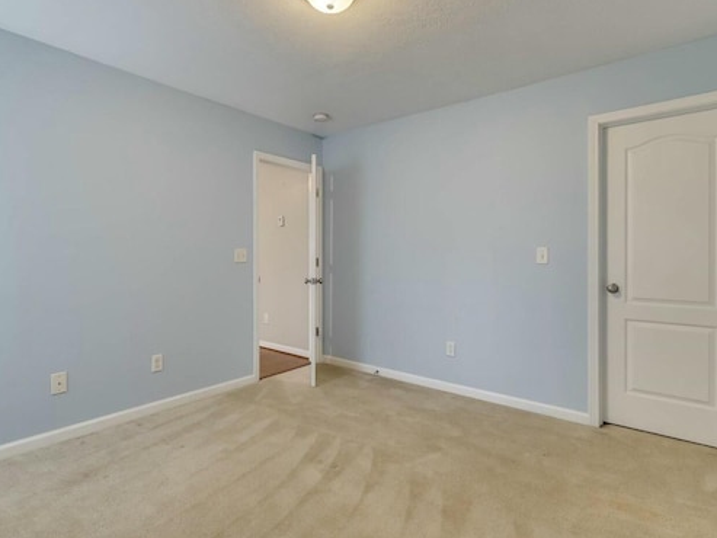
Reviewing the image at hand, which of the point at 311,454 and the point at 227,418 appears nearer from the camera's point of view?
the point at 311,454

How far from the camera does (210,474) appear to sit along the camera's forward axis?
2.04 m

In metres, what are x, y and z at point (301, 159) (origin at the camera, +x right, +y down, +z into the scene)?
(-0.56, -1.07, 3.94)

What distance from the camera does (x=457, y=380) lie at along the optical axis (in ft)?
10.9

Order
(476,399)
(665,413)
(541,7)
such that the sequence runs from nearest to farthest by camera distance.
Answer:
(541,7), (665,413), (476,399)

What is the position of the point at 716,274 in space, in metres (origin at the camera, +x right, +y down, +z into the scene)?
(2.04, 0.03, 2.38)

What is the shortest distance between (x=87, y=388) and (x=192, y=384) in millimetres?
729

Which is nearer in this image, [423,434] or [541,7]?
[541,7]

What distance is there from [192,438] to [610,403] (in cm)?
268

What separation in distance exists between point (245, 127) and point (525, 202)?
2.33 m

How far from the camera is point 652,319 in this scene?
101 inches

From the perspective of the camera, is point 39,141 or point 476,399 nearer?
point 39,141

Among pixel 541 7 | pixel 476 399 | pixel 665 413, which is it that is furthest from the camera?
pixel 476 399

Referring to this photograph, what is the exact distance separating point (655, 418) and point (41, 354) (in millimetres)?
3731

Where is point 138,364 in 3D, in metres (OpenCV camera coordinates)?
(-1.53, 0.66, 2.78)

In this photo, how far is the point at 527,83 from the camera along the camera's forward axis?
289 centimetres

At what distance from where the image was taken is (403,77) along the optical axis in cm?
277

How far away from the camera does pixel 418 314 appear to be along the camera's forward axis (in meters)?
3.55

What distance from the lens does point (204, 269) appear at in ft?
10.4

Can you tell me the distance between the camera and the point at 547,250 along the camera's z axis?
9.42 feet

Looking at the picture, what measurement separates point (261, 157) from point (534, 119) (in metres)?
2.21

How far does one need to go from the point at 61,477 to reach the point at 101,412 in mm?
613

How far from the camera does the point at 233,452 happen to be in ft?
7.46
